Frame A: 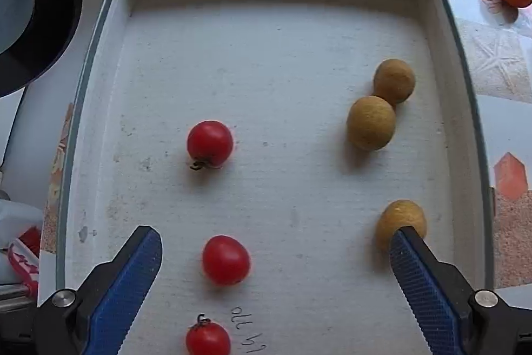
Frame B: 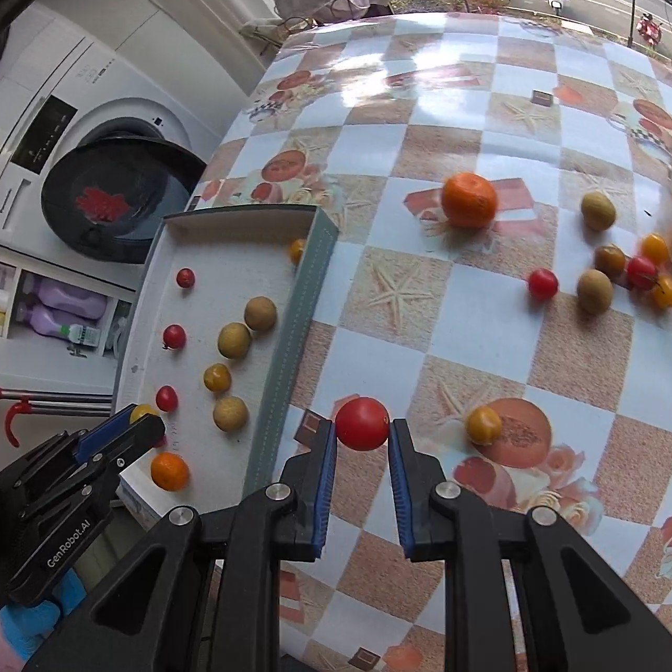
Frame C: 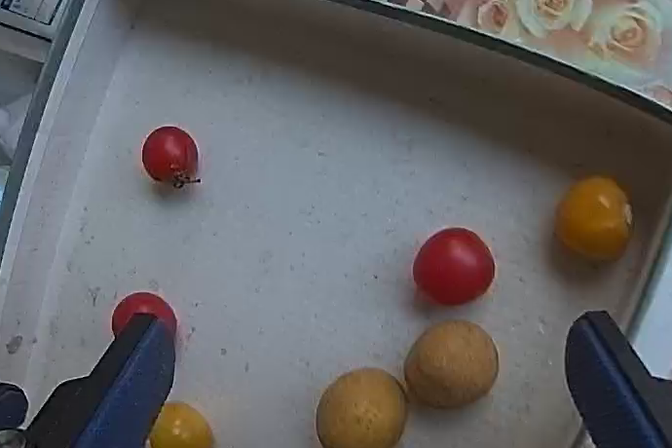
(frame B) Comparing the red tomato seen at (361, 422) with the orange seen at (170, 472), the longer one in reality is the orange.
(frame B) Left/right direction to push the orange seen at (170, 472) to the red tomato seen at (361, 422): right.
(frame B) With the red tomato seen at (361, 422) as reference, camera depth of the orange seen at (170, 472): farther.
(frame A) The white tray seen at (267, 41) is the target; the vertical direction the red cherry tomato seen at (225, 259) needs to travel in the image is up.
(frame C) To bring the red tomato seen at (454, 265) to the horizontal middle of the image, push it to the left.
